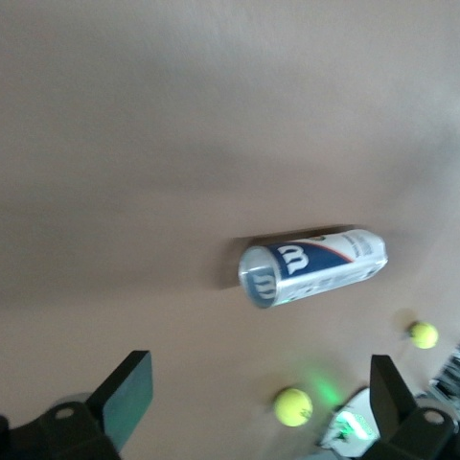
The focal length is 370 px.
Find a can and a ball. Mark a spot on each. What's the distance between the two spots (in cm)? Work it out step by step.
Can: at (285, 272), depth ≈ 42.7 cm
Ball: at (293, 402), depth ≈ 70.2 cm
Difference across the image ≈ 27.7 cm
Depth difference = 70.2 − 42.7 = 27.5 cm
Straight-line distance = √(difference across the image² + depth difference²) = √(27.7² + 27.5²) = 39.0 cm
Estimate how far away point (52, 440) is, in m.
0.10
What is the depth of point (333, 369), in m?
0.82
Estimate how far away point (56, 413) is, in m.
0.11
